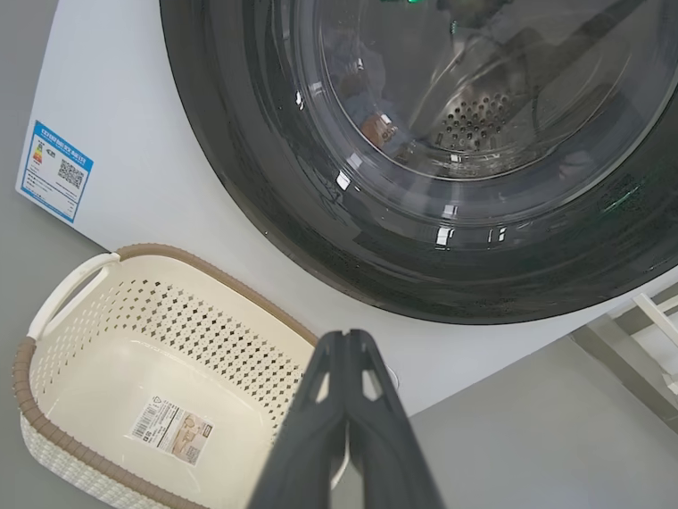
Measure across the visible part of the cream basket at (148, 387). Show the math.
Physical size ≈ 22.7 cm
Edge pixels: (100, 499), (204, 262)
Apparent size = √((204 − 100)² + (499 − 262)²) = 259 px
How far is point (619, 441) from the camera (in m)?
1.130
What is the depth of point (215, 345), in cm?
51.8
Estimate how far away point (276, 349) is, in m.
0.506
